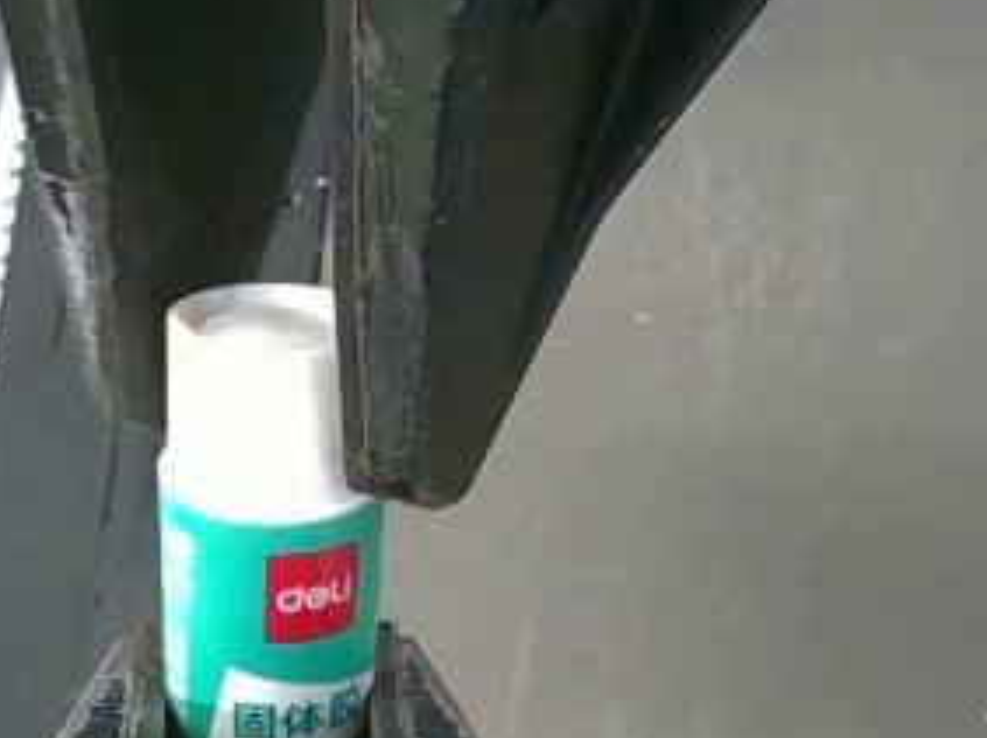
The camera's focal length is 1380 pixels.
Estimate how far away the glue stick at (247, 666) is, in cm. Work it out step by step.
Physical span ≈ 1.8 cm
Endpoints: (166, 668), (373, 663)
Span in the image = √((373 − 166)² + (668 − 663)²) = 207 px
Depth = focal length × physical span ÷ span in the image = 1380 × 1.8 ÷ 207 = 12.0 cm
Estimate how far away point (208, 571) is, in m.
0.113
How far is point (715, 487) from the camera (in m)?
0.379
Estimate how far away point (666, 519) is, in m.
0.381
